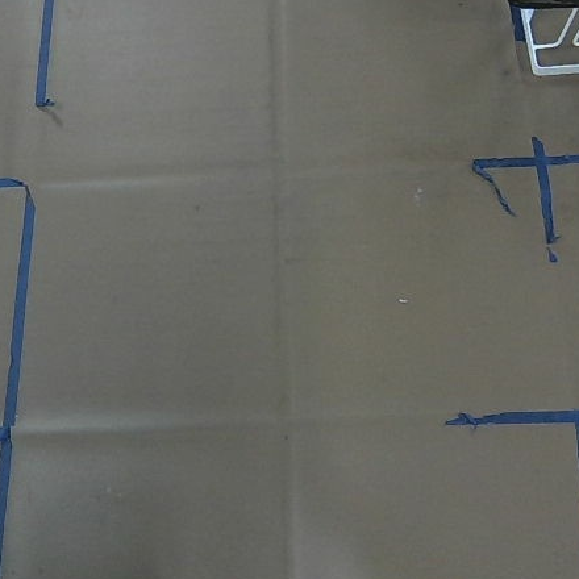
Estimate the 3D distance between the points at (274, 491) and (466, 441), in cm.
16.7
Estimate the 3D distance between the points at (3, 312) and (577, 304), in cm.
51.8
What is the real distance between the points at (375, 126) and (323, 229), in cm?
11.9
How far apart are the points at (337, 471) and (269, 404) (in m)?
0.080
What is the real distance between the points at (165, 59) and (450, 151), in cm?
30.5
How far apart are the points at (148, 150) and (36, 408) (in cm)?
26.4
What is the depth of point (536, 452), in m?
0.768
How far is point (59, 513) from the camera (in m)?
0.768
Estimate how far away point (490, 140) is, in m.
0.891
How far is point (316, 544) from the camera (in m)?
0.745
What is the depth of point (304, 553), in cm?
74.2
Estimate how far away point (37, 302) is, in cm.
84.2
